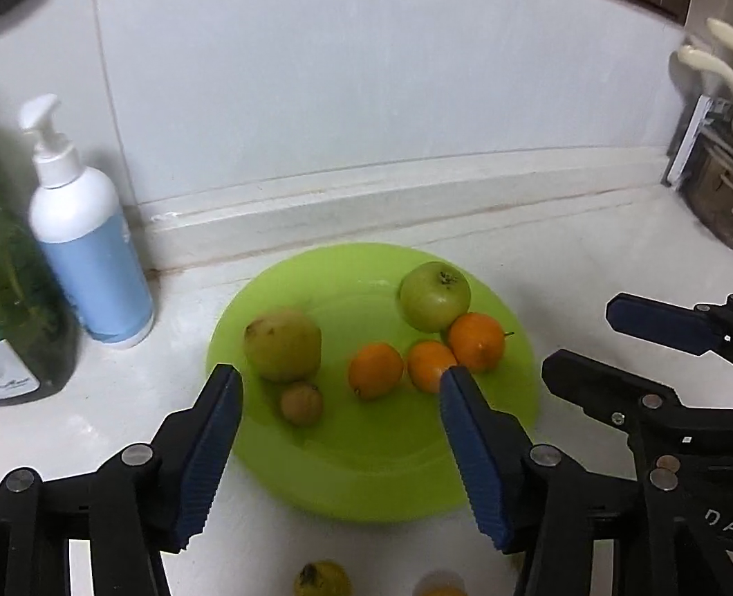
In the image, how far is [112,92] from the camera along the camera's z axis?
227 mm

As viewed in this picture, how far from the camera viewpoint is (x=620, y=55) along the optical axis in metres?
0.360

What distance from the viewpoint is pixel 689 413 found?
9.6 centimetres

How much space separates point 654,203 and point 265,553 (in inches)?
24.43

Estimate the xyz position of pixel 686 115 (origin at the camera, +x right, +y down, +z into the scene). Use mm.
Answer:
(514, -271, 485)

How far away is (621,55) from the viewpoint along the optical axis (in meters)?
0.361

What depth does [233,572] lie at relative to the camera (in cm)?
19.0

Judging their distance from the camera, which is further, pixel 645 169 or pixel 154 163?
pixel 645 169

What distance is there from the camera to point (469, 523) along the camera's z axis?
8.73 inches

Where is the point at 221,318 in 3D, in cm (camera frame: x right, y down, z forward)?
(-10.0, 1.5, 28.3)

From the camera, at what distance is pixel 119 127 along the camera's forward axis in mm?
247

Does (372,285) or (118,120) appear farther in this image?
(372,285)

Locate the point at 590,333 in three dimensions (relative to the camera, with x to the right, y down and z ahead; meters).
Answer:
(0.193, 0.033, 0.330)

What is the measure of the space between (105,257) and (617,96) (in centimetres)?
54.3

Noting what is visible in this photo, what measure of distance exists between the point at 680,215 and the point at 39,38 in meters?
0.748

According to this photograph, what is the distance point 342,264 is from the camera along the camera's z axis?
33.5 cm

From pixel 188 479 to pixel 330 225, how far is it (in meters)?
0.314

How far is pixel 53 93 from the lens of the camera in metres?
0.205

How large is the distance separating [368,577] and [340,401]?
0.114 metres

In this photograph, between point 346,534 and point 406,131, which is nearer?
point 346,534

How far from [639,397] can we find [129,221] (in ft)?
1.147

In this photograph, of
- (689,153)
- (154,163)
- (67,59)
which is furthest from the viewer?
(689,153)

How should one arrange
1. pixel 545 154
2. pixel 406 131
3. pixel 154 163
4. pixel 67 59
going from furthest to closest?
1. pixel 545 154
2. pixel 406 131
3. pixel 154 163
4. pixel 67 59
